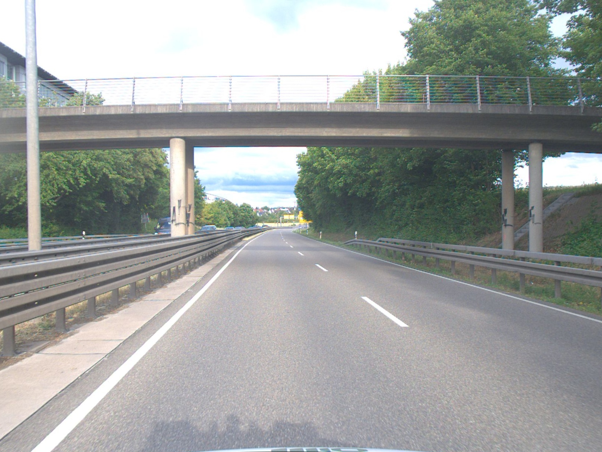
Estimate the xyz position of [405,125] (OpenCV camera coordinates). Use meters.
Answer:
(3.94, -3.63, 23.06)

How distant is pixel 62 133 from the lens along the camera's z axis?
23.5m

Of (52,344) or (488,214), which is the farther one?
(488,214)

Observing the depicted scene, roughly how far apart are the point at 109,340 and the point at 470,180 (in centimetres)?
2809

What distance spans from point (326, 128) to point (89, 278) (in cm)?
1551

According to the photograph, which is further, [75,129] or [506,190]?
[506,190]

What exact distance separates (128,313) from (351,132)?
48.0 ft

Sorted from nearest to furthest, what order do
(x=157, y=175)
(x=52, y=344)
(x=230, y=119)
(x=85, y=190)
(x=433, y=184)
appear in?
(x=52, y=344)
(x=230, y=119)
(x=433, y=184)
(x=85, y=190)
(x=157, y=175)

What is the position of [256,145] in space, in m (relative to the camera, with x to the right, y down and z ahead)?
(-1.97, -3.36, 26.64)

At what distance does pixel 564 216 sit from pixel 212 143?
620 inches

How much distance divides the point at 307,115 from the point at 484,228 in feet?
47.1

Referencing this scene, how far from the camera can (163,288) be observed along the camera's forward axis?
1467cm

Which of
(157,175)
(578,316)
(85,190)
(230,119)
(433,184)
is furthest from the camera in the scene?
(157,175)

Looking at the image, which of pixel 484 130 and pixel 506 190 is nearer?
pixel 484 130

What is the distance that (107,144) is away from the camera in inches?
1040

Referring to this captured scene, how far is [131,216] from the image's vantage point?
227 ft

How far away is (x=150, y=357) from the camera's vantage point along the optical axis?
276 inches

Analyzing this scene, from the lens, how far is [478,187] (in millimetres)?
33321

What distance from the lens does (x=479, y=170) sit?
32590 millimetres

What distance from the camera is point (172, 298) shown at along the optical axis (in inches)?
503

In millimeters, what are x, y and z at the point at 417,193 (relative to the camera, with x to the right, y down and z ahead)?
(8596, -2281, 44890)

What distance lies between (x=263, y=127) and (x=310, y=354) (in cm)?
1686

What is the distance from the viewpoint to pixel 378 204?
5435 cm
